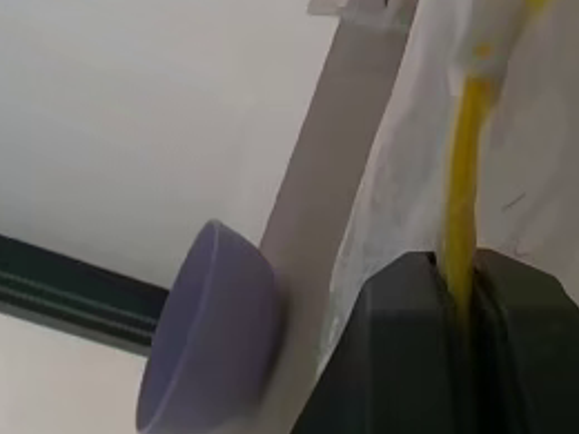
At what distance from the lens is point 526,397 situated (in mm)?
67

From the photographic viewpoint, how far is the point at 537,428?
0.213 ft

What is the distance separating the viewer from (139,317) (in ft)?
3.022

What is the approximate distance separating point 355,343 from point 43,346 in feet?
2.785

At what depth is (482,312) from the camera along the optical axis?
8.0 cm

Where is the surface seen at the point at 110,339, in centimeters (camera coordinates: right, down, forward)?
(-18.0, 12.4, 91.2)

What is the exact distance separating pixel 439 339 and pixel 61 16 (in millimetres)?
833

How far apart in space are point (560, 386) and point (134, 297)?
0.874 m

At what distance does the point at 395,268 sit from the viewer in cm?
8.6

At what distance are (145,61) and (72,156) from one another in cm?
11.9

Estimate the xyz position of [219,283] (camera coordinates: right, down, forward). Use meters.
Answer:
(-0.038, 0.037, 0.497)

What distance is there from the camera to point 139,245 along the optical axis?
92.6 centimetres

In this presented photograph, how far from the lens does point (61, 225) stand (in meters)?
0.894

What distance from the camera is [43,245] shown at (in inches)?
35.17

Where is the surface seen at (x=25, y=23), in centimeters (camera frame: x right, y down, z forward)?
(-24.5, -18.2, 84.2)

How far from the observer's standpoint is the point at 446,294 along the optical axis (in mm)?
83

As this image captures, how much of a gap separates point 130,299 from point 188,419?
0.404m
